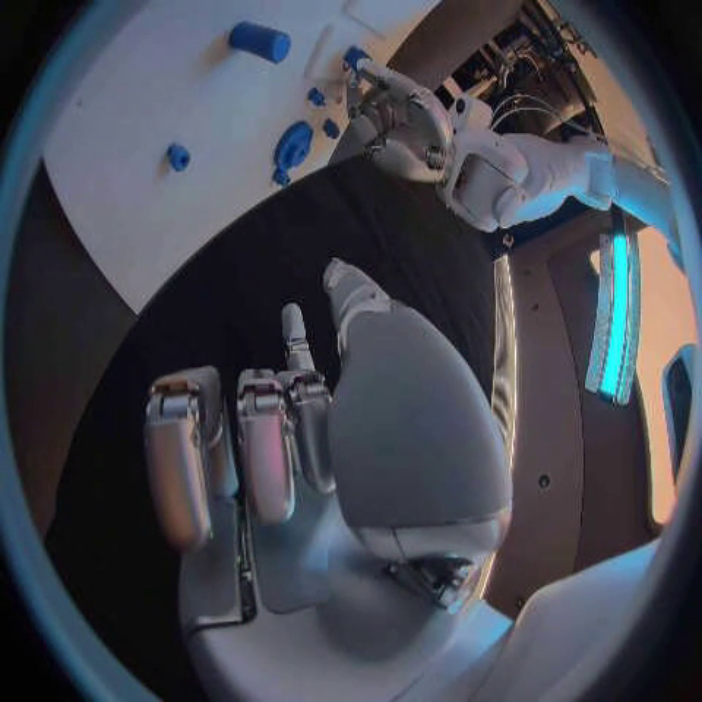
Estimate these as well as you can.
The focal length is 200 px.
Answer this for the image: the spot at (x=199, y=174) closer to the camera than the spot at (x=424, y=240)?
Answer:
Yes
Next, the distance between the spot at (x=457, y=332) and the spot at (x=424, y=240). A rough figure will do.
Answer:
52 centimetres
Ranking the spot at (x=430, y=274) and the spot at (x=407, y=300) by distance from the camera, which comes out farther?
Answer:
The spot at (x=430, y=274)
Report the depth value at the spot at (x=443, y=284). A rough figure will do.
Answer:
116 centimetres
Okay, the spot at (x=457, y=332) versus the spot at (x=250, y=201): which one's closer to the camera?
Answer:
The spot at (x=250, y=201)
